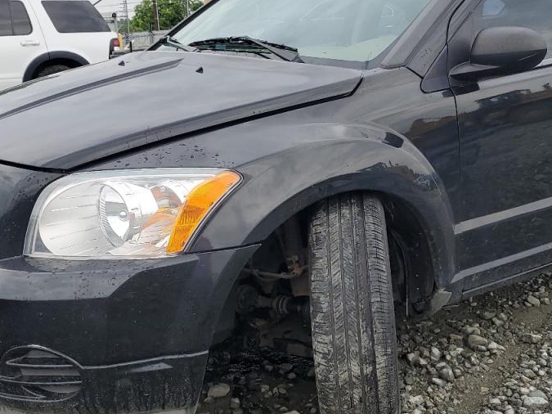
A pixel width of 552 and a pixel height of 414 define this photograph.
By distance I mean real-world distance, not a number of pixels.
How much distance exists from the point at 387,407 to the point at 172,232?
905mm

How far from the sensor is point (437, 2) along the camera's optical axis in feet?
9.08

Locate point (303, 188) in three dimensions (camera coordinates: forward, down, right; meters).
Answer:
(2.26, -0.05, 0.08)

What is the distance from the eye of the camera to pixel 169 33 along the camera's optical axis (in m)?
3.78

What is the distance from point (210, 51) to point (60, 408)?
159cm

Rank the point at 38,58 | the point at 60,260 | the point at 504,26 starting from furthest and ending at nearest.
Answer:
1. the point at 38,58
2. the point at 504,26
3. the point at 60,260

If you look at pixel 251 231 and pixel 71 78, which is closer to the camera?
pixel 251 231

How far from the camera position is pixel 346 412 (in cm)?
242

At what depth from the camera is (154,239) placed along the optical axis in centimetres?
213

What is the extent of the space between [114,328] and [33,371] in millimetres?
269

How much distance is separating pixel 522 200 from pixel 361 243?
0.88m

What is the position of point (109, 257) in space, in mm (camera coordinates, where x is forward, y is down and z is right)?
(2115, 134, -441)

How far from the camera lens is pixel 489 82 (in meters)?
2.77

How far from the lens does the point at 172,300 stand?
6.98 feet

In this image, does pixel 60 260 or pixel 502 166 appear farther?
pixel 502 166

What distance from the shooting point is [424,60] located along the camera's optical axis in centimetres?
265

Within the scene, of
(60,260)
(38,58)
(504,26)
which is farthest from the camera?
(38,58)

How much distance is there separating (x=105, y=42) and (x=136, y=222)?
31.2 feet

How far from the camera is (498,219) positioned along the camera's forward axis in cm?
283

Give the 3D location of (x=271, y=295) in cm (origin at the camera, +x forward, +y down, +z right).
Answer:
(259, 29, -1)

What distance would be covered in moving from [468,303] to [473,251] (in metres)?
0.88

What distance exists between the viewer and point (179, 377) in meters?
2.20

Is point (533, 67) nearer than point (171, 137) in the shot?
No
